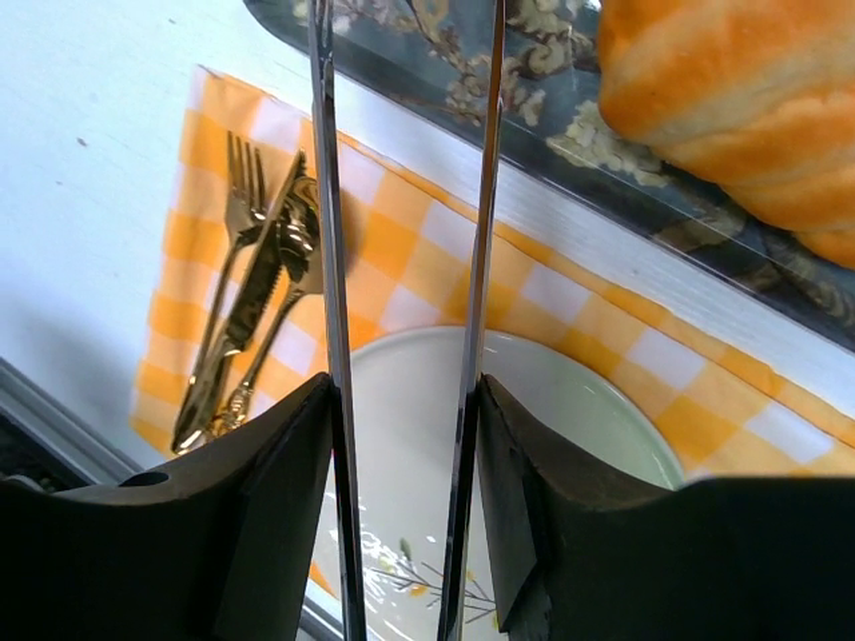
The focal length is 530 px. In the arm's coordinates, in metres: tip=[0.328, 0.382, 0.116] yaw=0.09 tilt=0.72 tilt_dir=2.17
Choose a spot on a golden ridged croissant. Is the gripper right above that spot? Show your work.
Golden ridged croissant: pixel (748, 107)
Where the gripper would land: (496, 315)
Gap right in the picture ≈ 0.078 m
Gap up in the picture ≈ 0.074 m
Picture right, in the arm's axes = (cos(yaw), sin(yaw)) = (cos(0.09), sin(0.09)) = (0.996, 0.090)
Picture up, in the arm's axes = (-sin(yaw), cos(yaw)) = (-0.090, 0.996)
Move = gap right × picture right + gap up × picture up = 0.078 × (0.996, 0.090) + 0.074 × (-0.090, 0.996) = (0.071, 0.081) m
New position = tip + move = (0.328, 0.382) + (0.071, 0.081) = (0.399, 0.463) m
Length of the move = √(0.071² + 0.081²) = 0.108 m
Lined up (within 0.02 m)? 0.108 ≥ 0.02, so no
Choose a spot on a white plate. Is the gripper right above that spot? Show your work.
White plate: pixel (601, 428)
Where the gripper would land: (496, 315)
Gap right in the picture ≈ 0.048 m
Gap up in the picture ≈ -0.045 m
Picture right, in the arm's axes = (cos(yaw), sin(yaw)) = (cos(0.09), sin(0.09)) = (0.996, 0.090)
Picture up, in the arm's axes = (-sin(yaw), cos(yaw)) = (-0.090, 0.996)
Move = gap right × picture right + gap up × picture up = 0.048 × (0.996, 0.090) + (-0.045) × (-0.090, 0.996) = (0.052, -0.041) m
New position = tip + move = (0.328, 0.382) + (0.052, -0.041) = (0.380, 0.341) m
Length of the move = √(0.052² + (-0.041)²) = 0.066 m
Lined up (within 0.02 m)? 0.066 ≥ 0.02, so no
